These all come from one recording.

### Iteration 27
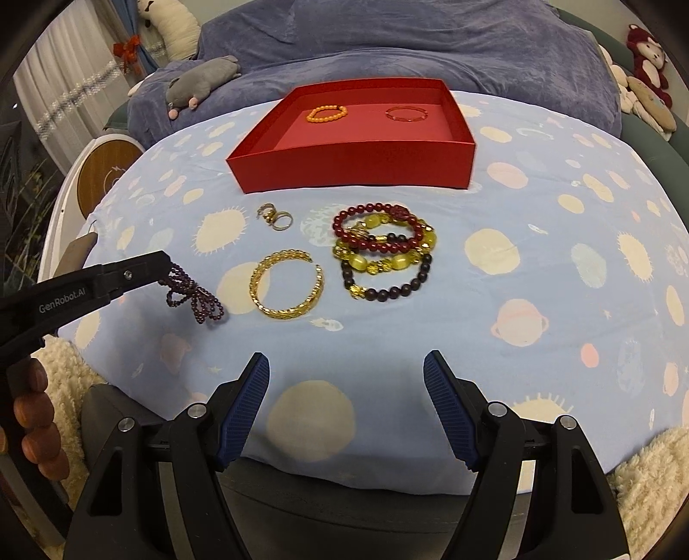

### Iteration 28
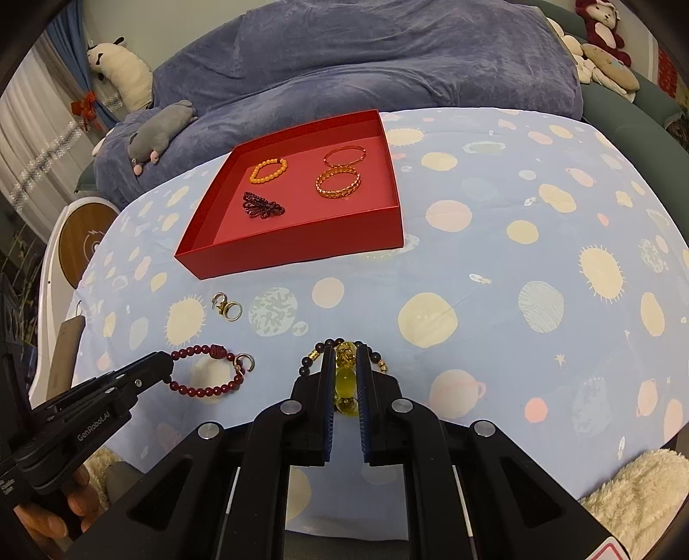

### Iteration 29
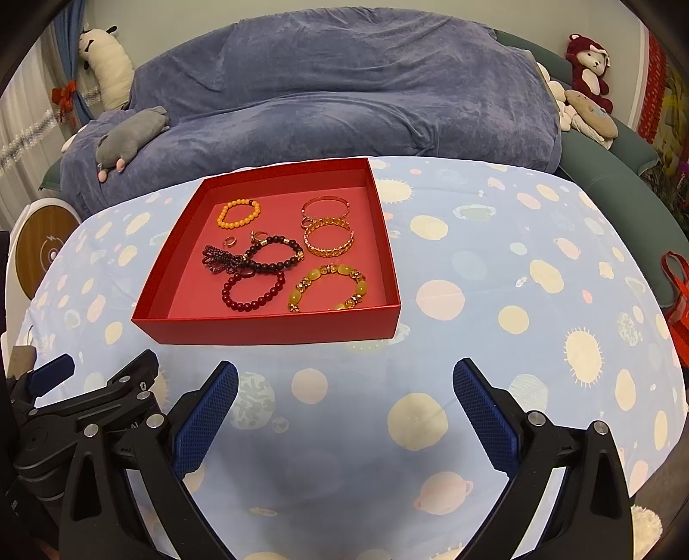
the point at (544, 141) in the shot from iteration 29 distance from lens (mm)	721
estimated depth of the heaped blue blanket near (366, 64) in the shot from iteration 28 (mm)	789
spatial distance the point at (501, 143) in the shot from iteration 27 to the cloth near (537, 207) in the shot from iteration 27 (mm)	126
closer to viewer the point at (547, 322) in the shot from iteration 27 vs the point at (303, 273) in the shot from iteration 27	point at (547, 322) in the shot from iteration 27
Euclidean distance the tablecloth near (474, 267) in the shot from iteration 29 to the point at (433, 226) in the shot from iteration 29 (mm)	75
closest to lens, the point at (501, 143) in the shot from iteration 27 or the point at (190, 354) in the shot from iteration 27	point at (190, 354) in the shot from iteration 27
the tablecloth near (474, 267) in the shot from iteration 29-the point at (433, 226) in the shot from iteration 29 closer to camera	tablecloth near (474, 267) in the shot from iteration 29
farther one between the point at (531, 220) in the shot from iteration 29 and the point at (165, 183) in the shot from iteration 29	point at (165, 183) in the shot from iteration 29
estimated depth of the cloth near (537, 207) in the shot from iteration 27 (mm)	199
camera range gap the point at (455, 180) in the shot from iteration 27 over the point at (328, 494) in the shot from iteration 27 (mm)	93
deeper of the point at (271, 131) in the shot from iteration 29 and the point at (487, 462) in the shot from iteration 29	point at (271, 131) in the shot from iteration 29
